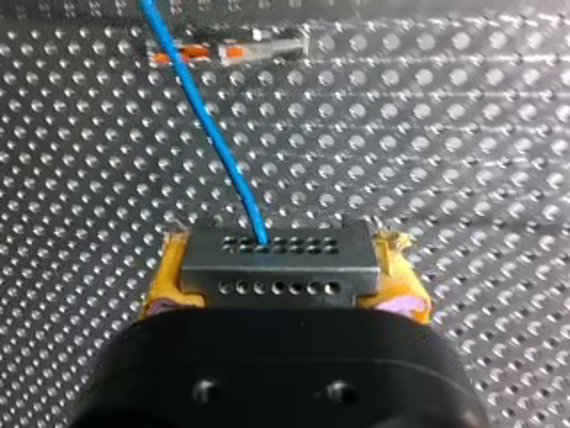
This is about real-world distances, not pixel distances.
the point at (323,343) distance from the point at (513,386): 35 centimetres
nearer to lens (the grey connector at (276,259) / the point at (109,220)): the grey connector at (276,259)
more distant of the point at (323,343) / the point at (344,118): the point at (344,118)
less depth (the point at (462,52) vs the point at (303,181)): the point at (462,52)
